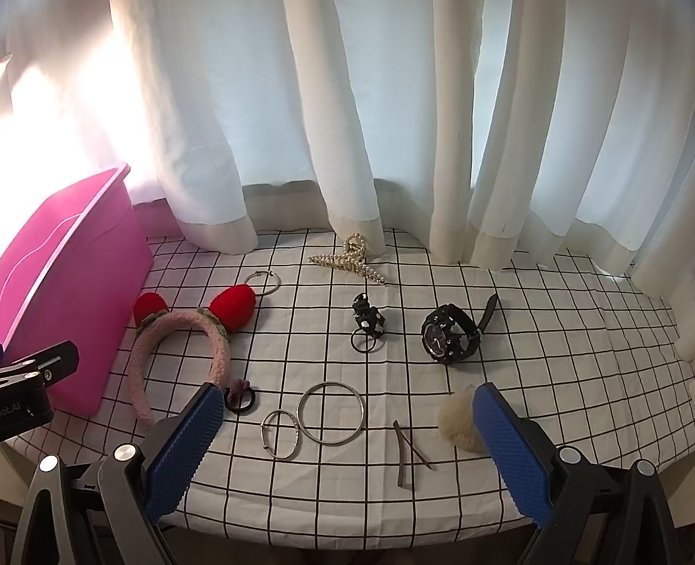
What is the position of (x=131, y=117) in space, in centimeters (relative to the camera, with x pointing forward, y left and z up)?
(35.1, 33.3, 26.6)

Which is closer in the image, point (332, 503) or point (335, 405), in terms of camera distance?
point (332, 503)

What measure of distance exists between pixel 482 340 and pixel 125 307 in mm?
510

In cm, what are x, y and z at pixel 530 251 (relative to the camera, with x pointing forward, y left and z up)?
(45.5, -30.3, 5.7)

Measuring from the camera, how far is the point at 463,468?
263 millimetres

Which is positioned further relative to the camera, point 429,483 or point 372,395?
point 372,395

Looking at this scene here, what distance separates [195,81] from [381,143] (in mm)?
259

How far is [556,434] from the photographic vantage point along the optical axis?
273mm

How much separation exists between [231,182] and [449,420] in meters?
0.396

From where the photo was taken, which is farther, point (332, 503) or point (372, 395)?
point (372, 395)

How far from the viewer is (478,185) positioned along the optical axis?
1.191ft

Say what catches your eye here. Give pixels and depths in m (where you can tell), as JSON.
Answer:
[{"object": "thin ring", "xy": [262, 283]}, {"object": "black grid", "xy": [550, 392], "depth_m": 0.309}]

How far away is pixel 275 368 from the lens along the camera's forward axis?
34.8cm

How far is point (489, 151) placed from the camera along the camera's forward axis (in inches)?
12.74

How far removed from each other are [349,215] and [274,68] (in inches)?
9.04

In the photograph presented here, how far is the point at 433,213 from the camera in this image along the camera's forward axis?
1.314 ft

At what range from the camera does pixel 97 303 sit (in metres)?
0.318

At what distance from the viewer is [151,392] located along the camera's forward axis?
323mm
